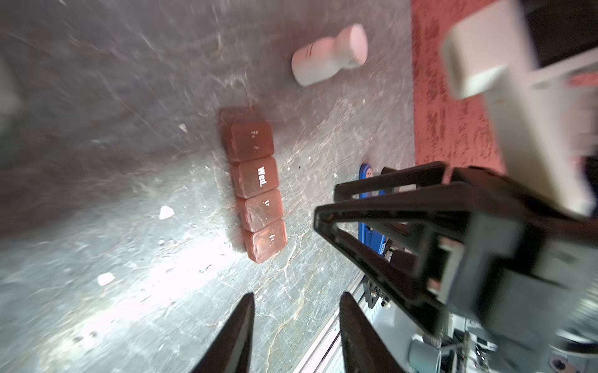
If I'm looking through this camera, how far away is the white bottle?
19.9 cm
Whats the length of the white bottle
7.7 cm
